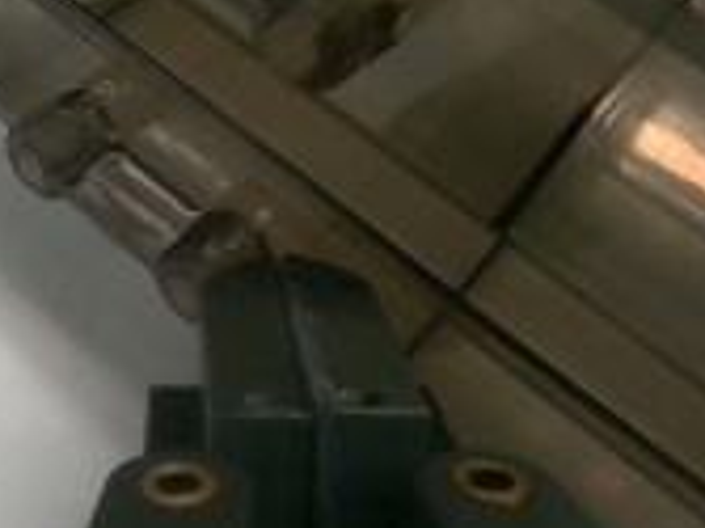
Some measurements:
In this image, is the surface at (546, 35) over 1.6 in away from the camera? yep
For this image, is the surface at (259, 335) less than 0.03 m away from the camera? nope
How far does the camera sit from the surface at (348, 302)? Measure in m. Looks like 0.09 m.
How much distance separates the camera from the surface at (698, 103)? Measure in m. Roughly 0.08 m from the viewpoint.
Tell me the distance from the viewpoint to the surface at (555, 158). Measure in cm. Approximately 9 cm.
